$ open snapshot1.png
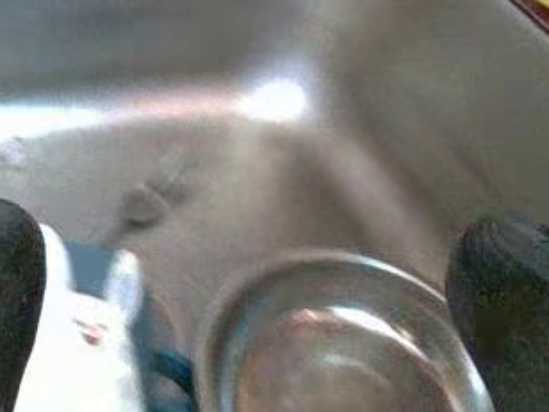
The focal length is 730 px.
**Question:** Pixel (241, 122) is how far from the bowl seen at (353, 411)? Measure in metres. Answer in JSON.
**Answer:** {"answer_m": 0.194}

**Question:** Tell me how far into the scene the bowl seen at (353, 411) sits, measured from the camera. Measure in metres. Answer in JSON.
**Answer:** {"answer_m": 0.329}

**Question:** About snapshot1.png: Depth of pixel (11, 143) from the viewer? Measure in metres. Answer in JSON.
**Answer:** {"answer_m": 0.379}

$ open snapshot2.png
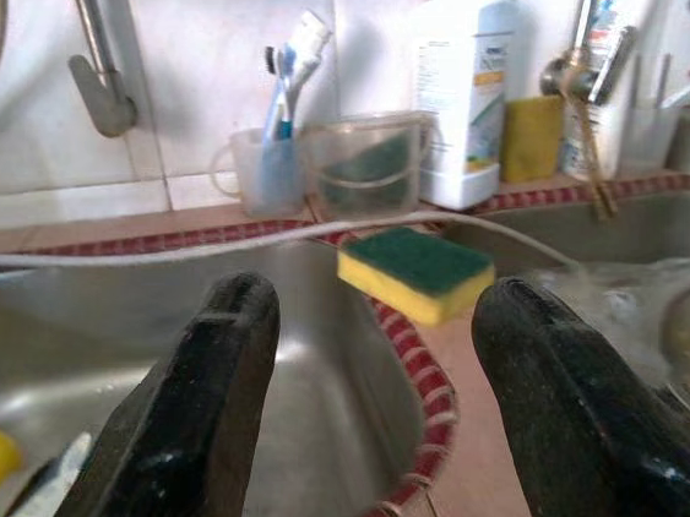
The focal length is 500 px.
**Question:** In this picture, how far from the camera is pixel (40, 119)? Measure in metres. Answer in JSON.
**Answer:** {"answer_m": 0.468}

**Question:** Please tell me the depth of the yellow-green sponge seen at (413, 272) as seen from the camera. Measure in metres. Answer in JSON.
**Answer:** {"answer_m": 0.341}

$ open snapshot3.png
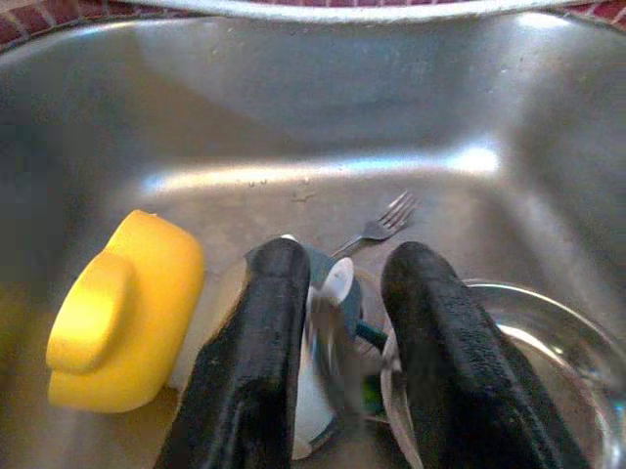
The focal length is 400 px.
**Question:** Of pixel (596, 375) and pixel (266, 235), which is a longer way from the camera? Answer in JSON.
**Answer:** {"answer": "pixel (266, 235)"}

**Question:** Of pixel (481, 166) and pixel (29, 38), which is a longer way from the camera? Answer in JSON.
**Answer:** {"answer": "pixel (481, 166)"}

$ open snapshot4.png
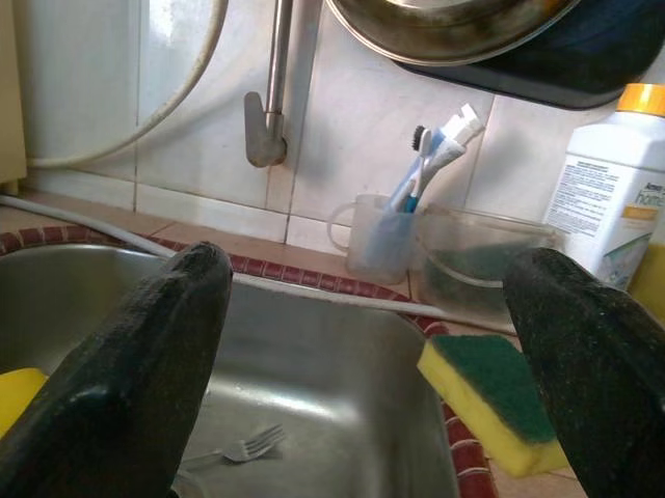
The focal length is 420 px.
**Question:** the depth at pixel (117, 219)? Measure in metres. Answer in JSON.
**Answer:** {"answer_m": 0.473}

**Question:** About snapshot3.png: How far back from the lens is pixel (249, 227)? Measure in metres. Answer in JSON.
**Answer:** {"answer_m": 0.329}

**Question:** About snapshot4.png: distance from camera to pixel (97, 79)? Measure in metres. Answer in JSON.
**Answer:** {"answer_m": 0.465}

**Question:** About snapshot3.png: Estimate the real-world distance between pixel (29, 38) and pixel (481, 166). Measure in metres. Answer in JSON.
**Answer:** {"answer_m": 0.346}

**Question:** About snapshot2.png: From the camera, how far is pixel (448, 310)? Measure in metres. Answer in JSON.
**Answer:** {"answer_m": 0.326}

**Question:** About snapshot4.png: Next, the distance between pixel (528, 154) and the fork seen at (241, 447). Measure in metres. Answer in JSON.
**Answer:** {"answer_m": 0.413}

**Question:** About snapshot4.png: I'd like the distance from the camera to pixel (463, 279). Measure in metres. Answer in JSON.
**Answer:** {"answer_m": 0.355}

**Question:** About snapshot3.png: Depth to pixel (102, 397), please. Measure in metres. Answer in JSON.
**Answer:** {"answer_m": 0.165}

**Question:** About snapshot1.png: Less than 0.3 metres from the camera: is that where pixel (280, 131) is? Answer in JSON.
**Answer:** {"answer": false}

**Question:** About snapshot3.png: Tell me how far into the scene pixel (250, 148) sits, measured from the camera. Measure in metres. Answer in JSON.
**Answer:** {"answer_m": 0.338}

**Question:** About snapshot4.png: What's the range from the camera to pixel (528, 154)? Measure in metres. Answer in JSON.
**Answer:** {"answer_m": 0.435}

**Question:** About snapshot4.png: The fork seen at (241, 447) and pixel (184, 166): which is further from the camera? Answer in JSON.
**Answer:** {"answer": "pixel (184, 166)"}

